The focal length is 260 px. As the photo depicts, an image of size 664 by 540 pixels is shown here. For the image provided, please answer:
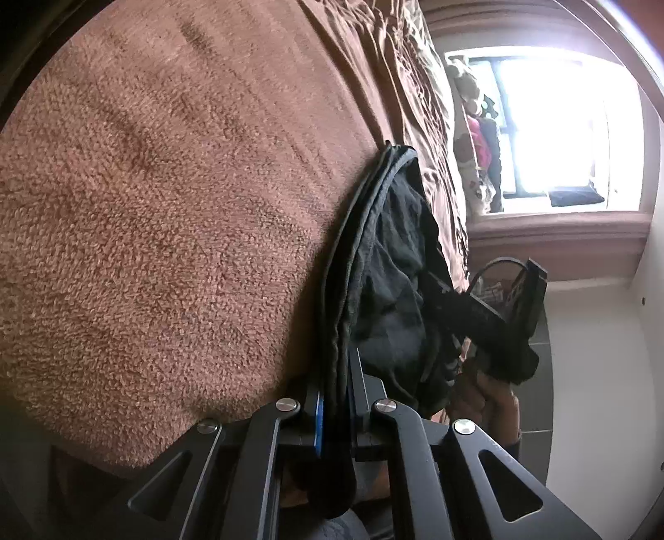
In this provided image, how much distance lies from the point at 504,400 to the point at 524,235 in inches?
73.75

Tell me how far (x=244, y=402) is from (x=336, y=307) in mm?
59

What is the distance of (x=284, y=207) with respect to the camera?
0.360 feet

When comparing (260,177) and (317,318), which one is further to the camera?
(317,318)

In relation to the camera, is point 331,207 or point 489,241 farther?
point 489,241

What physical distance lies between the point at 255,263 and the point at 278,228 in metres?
0.021

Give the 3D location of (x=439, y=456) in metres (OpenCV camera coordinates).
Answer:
(0.032, 0.052, 0.061)

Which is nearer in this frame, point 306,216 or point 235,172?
point 235,172

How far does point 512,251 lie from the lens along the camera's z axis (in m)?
1.613

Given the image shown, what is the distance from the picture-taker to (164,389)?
6.1cm

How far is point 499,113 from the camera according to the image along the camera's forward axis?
1.551m

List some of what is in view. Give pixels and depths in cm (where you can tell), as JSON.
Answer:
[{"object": "pants", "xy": [390, 291]}, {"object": "bright window", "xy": [552, 125]}, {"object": "fuzzy brown blanket", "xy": [166, 229], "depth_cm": 6.4}]

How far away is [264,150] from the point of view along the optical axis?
0.319 ft

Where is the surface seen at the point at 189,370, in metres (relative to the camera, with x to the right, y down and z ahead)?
(-0.046, 0.027, 0.070)

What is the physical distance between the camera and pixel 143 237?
5.8 cm

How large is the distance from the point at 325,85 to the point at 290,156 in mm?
82

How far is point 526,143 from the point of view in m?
1.644

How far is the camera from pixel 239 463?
0.051 m
